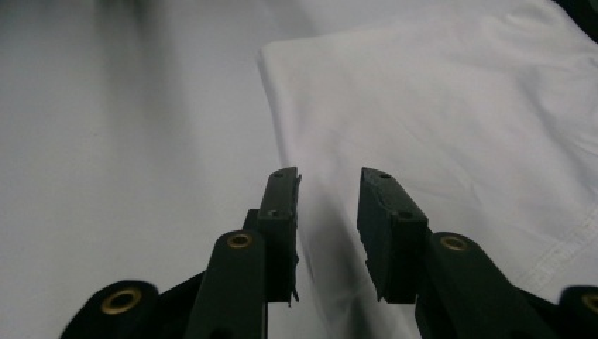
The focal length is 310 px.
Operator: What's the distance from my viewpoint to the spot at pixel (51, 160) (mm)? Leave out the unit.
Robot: 155
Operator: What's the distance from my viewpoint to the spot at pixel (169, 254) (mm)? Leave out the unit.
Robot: 125
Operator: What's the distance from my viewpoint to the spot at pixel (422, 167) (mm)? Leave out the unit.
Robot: 130
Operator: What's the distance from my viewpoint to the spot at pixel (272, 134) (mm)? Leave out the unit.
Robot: 152
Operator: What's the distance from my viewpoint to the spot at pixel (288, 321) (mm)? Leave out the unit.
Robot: 109
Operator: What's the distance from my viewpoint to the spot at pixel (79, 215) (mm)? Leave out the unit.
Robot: 138
